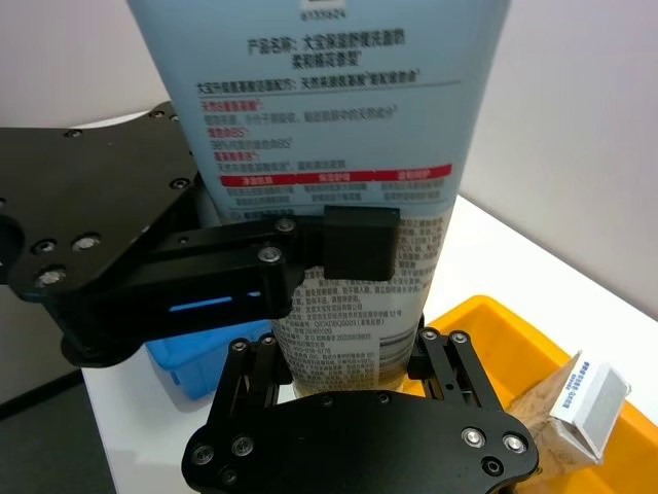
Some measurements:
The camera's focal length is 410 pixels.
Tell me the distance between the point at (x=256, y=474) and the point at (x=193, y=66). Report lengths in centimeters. 9.4 centimeters.
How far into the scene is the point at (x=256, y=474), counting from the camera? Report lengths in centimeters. 10.0 centimeters.
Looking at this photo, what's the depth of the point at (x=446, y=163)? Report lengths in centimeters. 8.7 centimeters.
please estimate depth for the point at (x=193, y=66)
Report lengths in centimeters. 7.6 centimeters.
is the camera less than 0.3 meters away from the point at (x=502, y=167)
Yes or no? No.
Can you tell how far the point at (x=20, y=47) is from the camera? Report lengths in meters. 0.599 meters.
